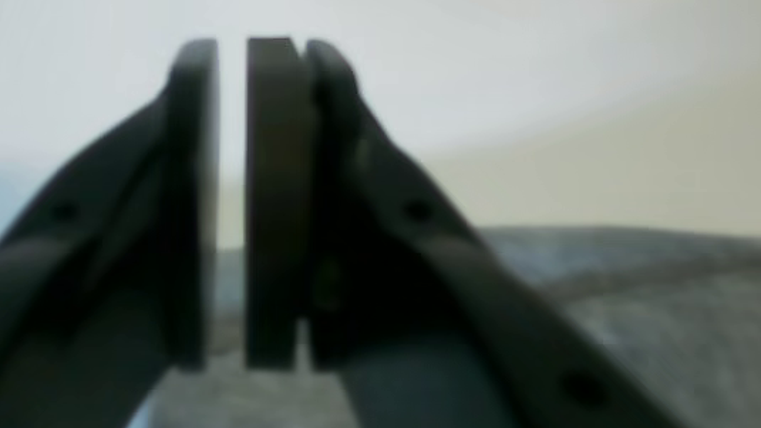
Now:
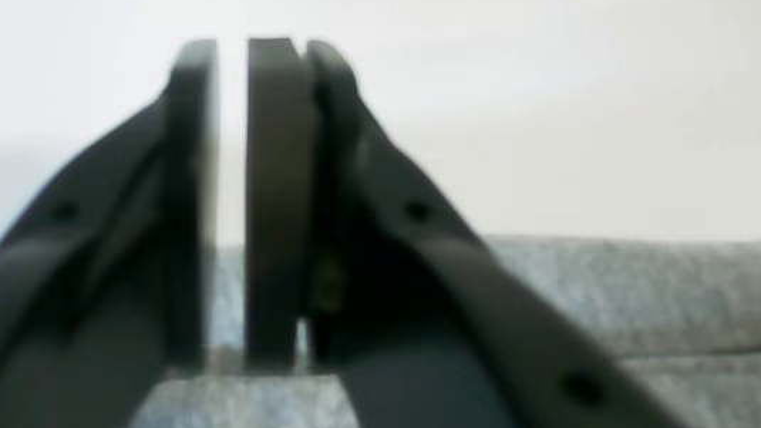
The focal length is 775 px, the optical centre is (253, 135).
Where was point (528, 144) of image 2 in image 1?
[646, 154]
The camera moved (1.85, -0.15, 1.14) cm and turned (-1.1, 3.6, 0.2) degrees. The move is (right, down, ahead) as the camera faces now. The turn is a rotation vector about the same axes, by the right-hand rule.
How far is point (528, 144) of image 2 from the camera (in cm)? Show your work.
In image 1: (646, 154)
Lens distortion: small
Without the rotation = (646, 154) rotated by (1.1, -3.6, -0.2) degrees = (587, 138)
Parallax in x = 587 − 528 = 59 px
Pixels from centre = 587 − 253 = 334 px
Depth = (focal length × move right − pixels from centre × move ahead) ÷ parallax = (775 × 1.85 − 334 × 1.14) ÷ 59 = (1433.75 − 380.76) ÷ 59 = 1052.99 ÷ 59 = 17.8 cm
